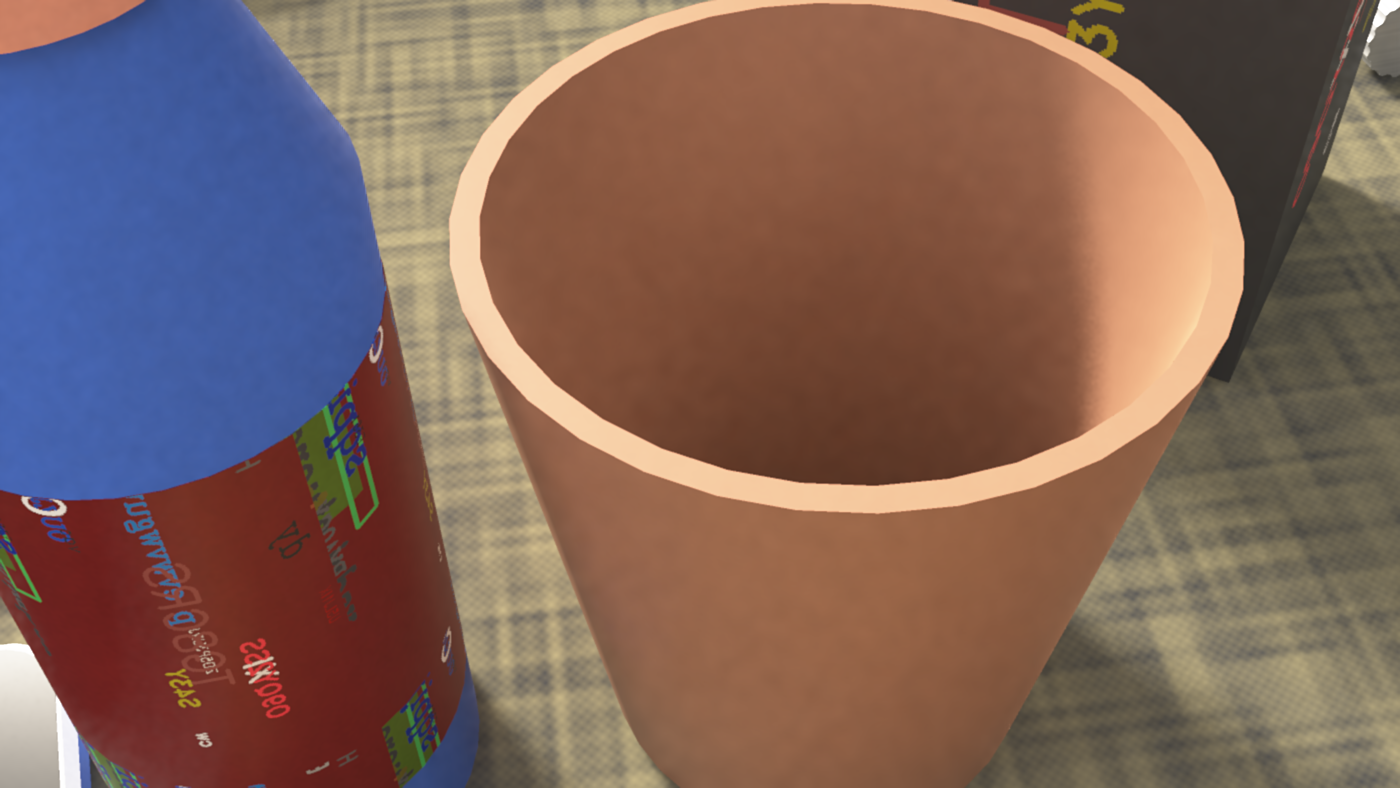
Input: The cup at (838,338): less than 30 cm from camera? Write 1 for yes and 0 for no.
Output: 1
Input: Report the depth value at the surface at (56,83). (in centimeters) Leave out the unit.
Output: 12.2
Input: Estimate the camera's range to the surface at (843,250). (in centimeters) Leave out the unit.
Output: 21.0
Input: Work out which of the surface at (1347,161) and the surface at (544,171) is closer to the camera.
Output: surface at (544,171)
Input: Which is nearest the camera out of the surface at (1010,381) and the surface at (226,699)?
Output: surface at (226,699)
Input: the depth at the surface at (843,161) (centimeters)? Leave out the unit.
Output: 20.2
